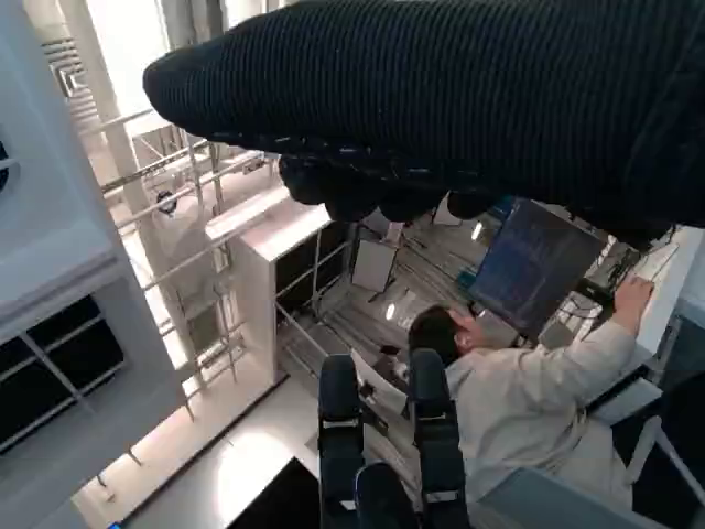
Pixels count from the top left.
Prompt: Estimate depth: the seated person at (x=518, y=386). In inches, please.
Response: 40.3 inches

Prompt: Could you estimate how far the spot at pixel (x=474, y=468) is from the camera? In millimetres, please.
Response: 1052 millimetres

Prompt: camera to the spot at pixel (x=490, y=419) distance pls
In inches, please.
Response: 40.8 inches

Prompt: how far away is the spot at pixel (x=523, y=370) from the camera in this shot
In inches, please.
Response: 40.6 inches

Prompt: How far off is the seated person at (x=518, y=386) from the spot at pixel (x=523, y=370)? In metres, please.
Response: 0.038 metres

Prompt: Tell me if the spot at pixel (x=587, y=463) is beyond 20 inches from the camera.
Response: Yes

